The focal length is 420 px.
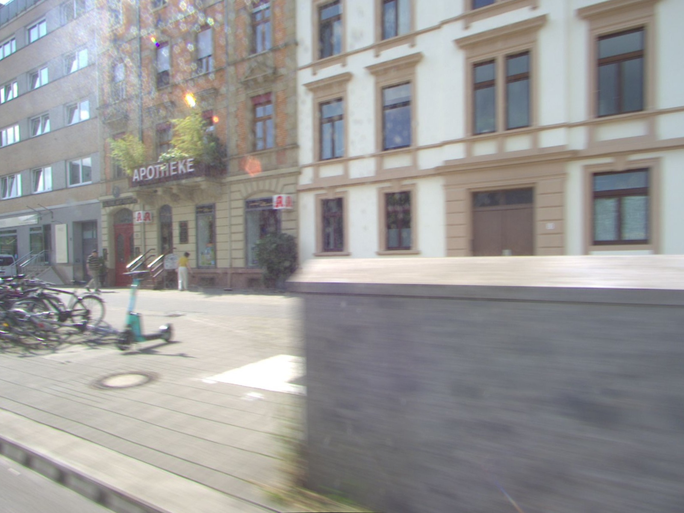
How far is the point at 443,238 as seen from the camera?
1348 cm

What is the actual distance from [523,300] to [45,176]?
3125 cm

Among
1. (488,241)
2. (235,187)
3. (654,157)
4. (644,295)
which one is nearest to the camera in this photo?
(644,295)

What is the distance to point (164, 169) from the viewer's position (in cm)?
1808

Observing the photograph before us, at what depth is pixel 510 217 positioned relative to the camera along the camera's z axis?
1265cm

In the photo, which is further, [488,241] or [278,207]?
[278,207]

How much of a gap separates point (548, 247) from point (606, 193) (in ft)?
6.47

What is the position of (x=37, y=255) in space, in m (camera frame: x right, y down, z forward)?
(-17.95, -0.07, 24.22)

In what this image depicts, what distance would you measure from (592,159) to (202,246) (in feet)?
50.1

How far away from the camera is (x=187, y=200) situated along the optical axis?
19101 mm

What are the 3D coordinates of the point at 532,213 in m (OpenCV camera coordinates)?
(5.49, -1.19, 12.35)

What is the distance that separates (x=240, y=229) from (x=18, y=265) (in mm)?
18901

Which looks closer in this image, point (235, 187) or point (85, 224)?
point (235, 187)

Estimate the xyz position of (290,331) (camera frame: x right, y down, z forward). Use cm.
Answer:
(-102, 143, 820)

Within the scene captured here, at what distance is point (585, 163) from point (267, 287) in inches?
453

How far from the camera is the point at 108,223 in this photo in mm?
21994

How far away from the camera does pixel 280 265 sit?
15161mm

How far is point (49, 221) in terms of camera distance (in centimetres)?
2543

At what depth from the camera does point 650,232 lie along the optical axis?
36.2ft

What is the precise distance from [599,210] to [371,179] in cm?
675

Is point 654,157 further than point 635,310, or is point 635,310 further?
point 654,157

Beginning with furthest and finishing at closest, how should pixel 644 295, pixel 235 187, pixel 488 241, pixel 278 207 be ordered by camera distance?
1. pixel 235 187
2. pixel 278 207
3. pixel 488 241
4. pixel 644 295

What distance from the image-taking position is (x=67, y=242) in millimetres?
24286
